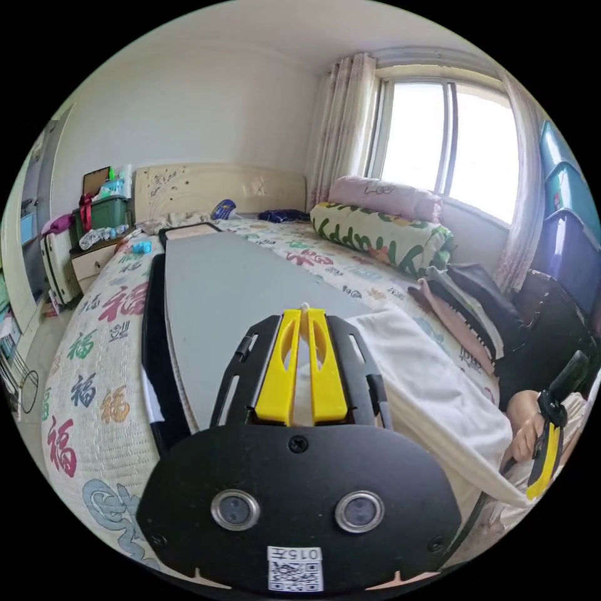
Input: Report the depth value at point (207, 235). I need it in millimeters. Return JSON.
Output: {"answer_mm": 1128}
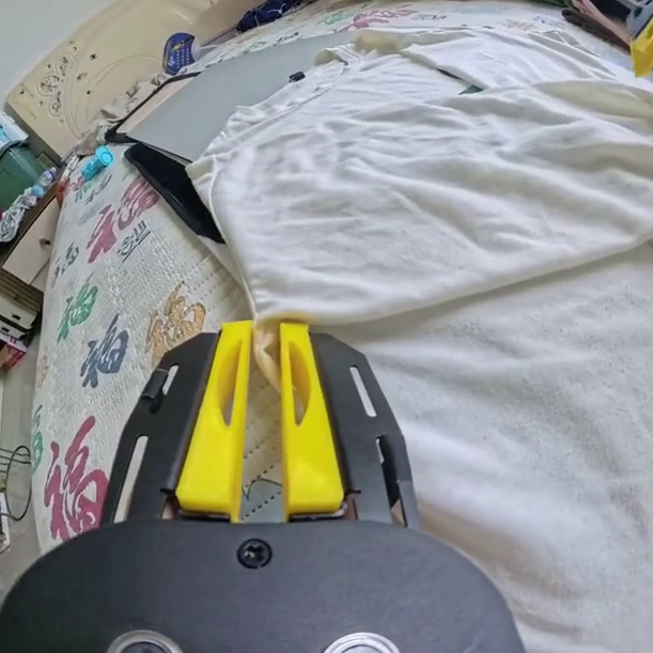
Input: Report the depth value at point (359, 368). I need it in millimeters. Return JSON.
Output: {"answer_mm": 102}
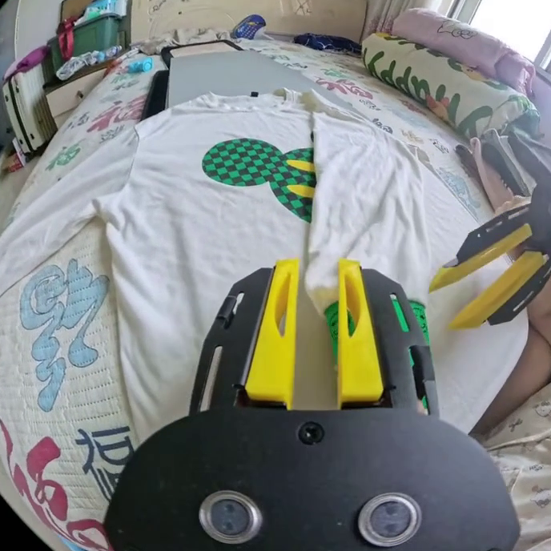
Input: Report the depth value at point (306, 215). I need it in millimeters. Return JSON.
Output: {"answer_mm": 306}
